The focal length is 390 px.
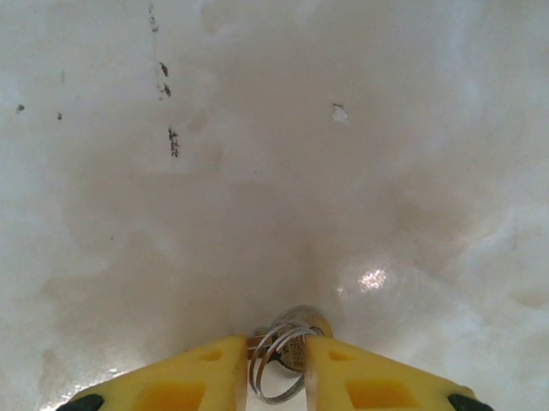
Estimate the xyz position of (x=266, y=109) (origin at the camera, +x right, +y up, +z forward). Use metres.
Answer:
(-0.002, 0.023, 0.091)

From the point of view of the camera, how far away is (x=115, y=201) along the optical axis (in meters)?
0.09

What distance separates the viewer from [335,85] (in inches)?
3.64

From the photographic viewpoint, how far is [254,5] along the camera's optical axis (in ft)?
0.28

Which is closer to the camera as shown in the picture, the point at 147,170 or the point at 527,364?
the point at 147,170

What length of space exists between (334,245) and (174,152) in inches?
1.79

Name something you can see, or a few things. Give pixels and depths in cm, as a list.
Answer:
- key (294, 320): 10.0 cm

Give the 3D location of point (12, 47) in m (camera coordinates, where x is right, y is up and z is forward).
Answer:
(-0.056, 0.034, 0.082)

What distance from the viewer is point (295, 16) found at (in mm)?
89

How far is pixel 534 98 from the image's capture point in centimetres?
10.0

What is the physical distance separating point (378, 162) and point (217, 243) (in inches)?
1.76

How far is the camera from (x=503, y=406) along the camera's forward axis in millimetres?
114

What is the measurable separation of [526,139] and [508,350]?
2.37 inches

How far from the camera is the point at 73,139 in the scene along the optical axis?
8.7 cm

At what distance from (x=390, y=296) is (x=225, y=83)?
6.9 cm

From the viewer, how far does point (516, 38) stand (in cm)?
9.6

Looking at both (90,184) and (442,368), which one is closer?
(90,184)
